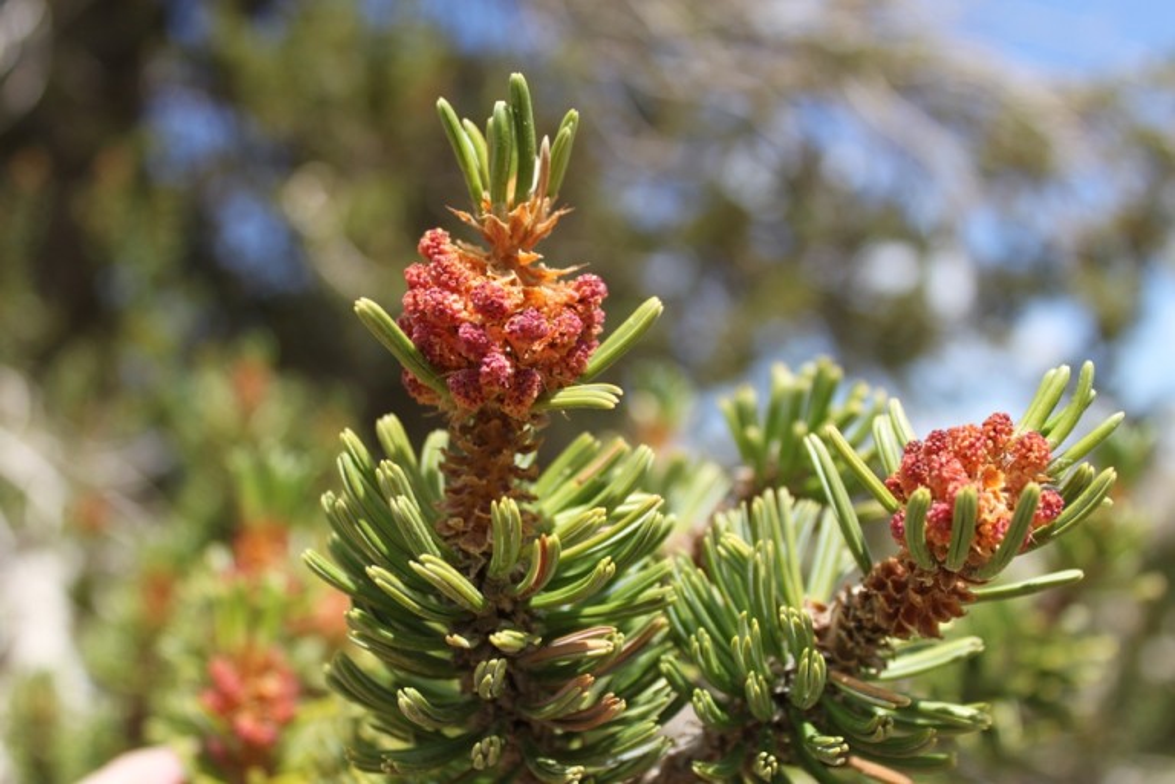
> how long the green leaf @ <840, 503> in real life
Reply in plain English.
2.6 cm end to end.
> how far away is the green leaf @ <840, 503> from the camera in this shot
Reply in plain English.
About 23.3 cm.
